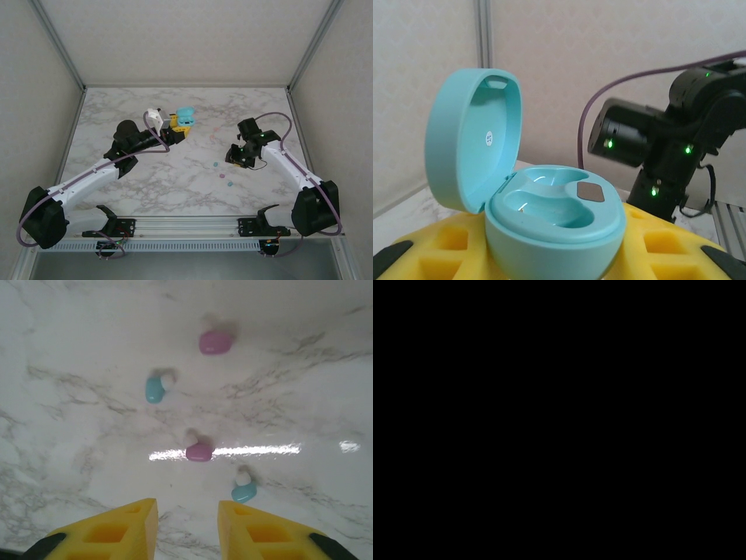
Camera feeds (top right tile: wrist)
- How far does the teal charging case at pixel (x=542, y=212) lie from the point of view of this shot?
A) 4.2 cm
B) 19.1 cm
C) 6.9 cm
D) 11.5 cm
- C) 6.9 cm
- For point (x=680, y=62) and the small round white sticker at pixel (x=488, y=138), whose distance to the camera is larger?
A) the small round white sticker at pixel (x=488, y=138)
B) point (x=680, y=62)
- B) point (x=680, y=62)
- In this picture, how far from the camera is point (x=391, y=153)?
A) 56.2 cm
B) 88.1 cm
- A) 56.2 cm
- Give me the range from the camera to point (x=377, y=195).
A) 55.2 cm
B) 29.6 cm
C) 15.8 cm
D) 103.1 cm
- A) 55.2 cm
